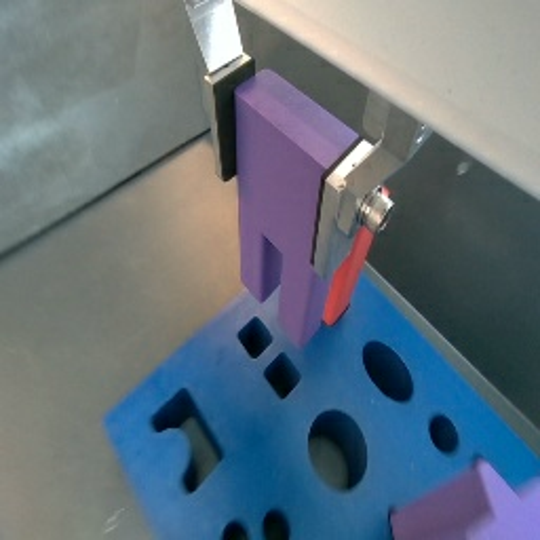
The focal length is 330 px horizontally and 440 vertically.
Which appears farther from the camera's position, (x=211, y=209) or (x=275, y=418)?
(x=211, y=209)

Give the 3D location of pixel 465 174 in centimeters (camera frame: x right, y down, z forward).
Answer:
(17.8, -6.4, 28.9)

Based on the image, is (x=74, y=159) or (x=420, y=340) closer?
(x=420, y=340)

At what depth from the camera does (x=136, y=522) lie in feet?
0.81

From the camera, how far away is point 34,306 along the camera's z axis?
32.5cm

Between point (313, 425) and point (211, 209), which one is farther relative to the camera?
point (211, 209)

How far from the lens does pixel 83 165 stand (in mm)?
385

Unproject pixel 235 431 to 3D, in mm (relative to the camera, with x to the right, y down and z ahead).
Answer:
(-21, 87, 235)

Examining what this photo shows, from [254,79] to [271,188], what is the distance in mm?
35

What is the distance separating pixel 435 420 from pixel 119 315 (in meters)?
0.29

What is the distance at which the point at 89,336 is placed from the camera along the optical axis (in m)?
0.32

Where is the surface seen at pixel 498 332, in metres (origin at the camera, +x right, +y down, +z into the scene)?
(0.220, 0.044, 0.305)

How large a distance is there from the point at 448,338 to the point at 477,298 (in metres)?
0.04

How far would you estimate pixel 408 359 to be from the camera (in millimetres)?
270

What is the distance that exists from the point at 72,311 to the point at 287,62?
1.015ft

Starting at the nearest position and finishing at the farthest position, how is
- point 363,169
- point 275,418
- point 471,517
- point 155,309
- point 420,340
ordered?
1. point 363,169
2. point 471,517
3. point 275,418
4. point 420,340
5. point 155,309

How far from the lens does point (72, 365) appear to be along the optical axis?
30.0cm

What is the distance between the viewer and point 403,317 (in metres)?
0.29

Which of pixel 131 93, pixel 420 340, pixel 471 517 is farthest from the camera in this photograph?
pixel 131 93

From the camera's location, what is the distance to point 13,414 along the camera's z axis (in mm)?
277

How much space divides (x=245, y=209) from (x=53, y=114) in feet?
1.06

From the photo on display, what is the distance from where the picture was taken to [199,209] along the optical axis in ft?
1.31

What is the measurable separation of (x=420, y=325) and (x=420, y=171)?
0.393 ft
